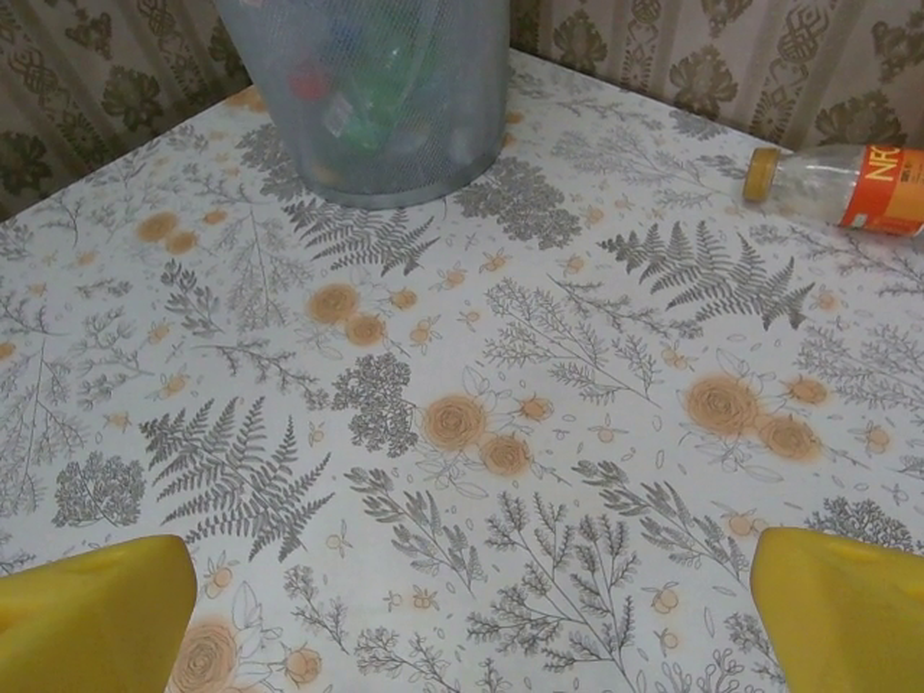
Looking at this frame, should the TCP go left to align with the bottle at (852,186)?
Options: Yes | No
No

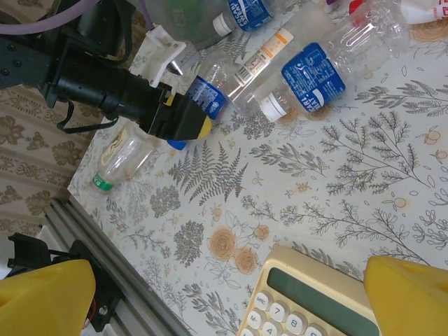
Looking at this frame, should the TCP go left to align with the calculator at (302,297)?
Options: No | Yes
No

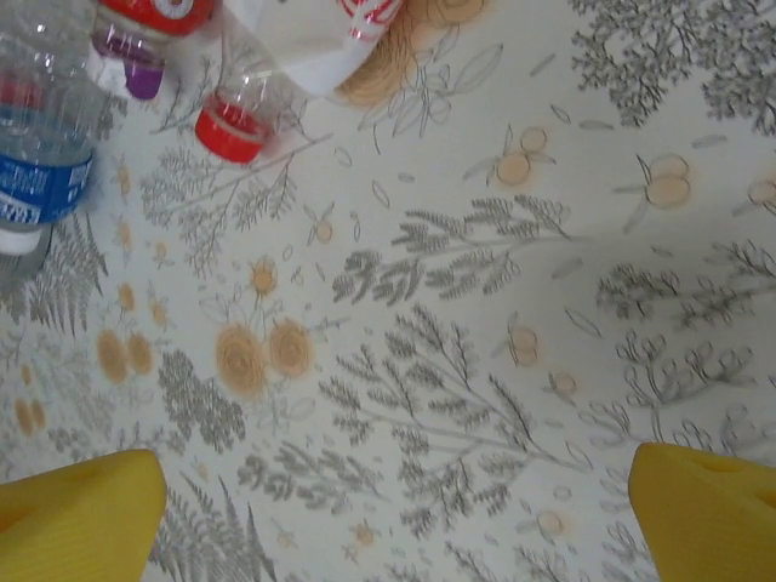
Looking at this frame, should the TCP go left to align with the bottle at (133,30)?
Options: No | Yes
Yes

